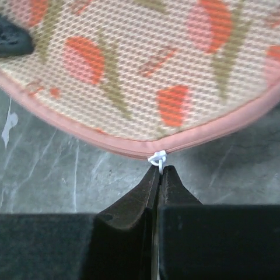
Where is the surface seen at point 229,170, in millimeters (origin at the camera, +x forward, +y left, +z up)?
(161, -59, -20)

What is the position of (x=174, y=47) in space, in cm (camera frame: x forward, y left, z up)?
(12.8, -1.8, 4.7)

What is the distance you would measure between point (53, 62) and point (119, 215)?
104 mm

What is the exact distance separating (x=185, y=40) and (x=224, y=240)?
0.116m

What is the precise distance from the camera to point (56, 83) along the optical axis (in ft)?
0.473

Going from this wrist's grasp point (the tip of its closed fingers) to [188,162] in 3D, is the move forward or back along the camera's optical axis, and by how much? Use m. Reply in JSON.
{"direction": "forward", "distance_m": 0.024}

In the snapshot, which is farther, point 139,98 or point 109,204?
point 109,204

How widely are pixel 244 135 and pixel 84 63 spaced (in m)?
0.105

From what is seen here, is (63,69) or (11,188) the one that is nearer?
(63,69)

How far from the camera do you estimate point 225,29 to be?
0.120 metres

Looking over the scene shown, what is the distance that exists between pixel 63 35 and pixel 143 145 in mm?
76

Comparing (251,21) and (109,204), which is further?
(109,204)

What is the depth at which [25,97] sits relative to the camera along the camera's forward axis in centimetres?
14.6

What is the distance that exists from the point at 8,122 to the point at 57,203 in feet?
0.286

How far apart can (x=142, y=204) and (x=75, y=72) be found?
8.8 centimetres

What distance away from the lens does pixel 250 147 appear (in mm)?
154

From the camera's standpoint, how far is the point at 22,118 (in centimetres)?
23.8

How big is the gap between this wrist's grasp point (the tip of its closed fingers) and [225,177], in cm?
4.5

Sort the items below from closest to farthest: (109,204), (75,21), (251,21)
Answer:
(251,21)
(75,21)
(109,204)

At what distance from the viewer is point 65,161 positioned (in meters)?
0.220

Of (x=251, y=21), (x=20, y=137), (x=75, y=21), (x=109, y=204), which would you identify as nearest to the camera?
(x=251, y=21)

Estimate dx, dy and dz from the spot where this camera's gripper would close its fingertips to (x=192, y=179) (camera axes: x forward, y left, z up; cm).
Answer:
(2.4, -2.2, -0.9)

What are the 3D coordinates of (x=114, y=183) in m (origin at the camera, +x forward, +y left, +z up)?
(0.200, 0.019, -0.034)

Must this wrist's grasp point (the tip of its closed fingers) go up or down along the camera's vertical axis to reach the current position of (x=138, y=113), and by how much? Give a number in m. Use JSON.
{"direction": "up", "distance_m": 0.032}

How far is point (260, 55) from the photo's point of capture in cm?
11.4

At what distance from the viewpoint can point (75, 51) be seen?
0.142m

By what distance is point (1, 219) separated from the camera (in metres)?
0.036
